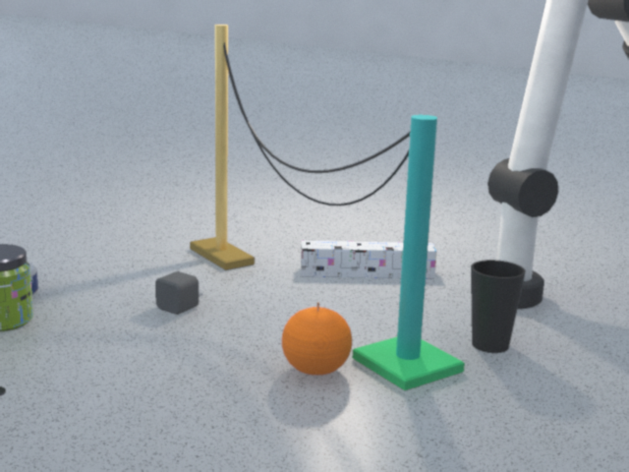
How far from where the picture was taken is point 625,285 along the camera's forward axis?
4.474 feet

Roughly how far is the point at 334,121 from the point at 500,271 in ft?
4.768

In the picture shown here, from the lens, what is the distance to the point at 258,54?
395.6 centimetres

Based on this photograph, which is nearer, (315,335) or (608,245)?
(315,335)

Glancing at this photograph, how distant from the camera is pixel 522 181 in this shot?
1205 mm

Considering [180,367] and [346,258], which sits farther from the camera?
[346,258]

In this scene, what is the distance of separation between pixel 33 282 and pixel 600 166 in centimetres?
137.5

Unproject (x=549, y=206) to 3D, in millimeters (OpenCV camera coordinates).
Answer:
(319, -39, 1233)

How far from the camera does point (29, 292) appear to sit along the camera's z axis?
1153 mm

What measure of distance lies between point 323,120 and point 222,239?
1196 mm

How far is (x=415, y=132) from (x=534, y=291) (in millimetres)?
384

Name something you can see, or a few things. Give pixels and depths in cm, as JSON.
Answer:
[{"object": "box", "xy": [357, 260], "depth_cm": 135.1}]

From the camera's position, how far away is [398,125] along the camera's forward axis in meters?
2.512

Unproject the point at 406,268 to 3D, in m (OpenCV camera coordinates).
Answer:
(0.104, 0.037, 1.032)

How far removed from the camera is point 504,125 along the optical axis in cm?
256.1

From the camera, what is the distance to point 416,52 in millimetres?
4044

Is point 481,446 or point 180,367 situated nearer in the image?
point 481,446

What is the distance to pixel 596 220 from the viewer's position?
1686 mm
